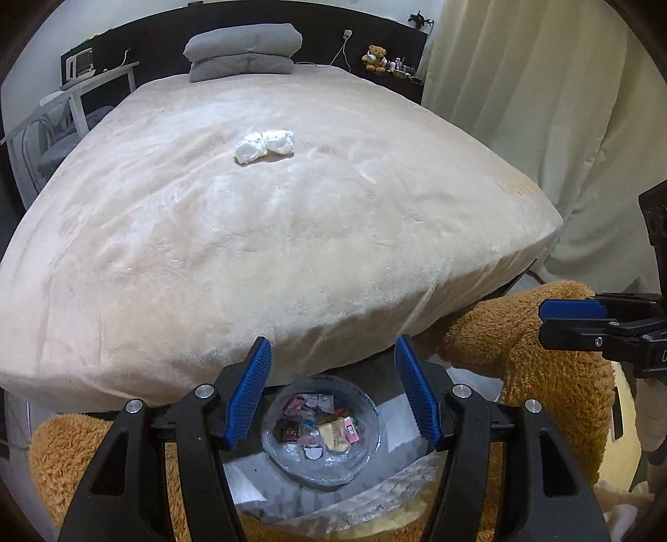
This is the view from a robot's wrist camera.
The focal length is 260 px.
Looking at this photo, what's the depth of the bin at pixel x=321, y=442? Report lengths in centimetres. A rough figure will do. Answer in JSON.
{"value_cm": 53}
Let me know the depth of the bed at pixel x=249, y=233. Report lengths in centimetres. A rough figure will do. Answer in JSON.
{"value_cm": 29}
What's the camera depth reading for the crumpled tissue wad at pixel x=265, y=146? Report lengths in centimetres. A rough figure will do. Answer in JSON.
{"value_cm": 39}
